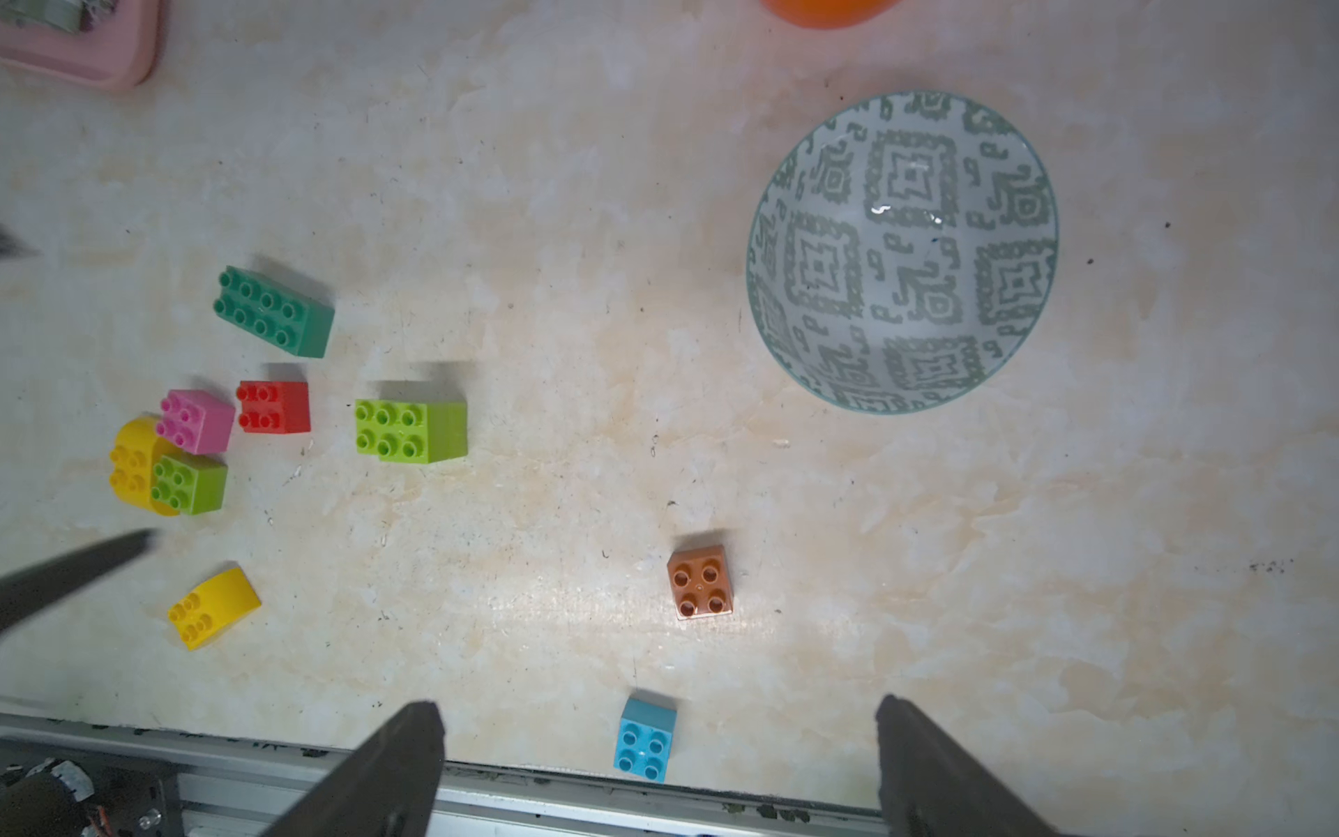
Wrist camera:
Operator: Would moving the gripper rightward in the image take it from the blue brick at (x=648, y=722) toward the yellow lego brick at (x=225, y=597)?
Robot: no
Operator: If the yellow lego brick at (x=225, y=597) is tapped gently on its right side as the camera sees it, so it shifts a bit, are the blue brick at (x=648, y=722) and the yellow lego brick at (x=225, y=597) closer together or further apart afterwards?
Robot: further apart
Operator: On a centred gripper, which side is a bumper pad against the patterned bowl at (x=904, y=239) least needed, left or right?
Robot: left
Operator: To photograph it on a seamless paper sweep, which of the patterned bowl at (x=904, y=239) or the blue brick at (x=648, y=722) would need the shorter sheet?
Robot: the blue brick
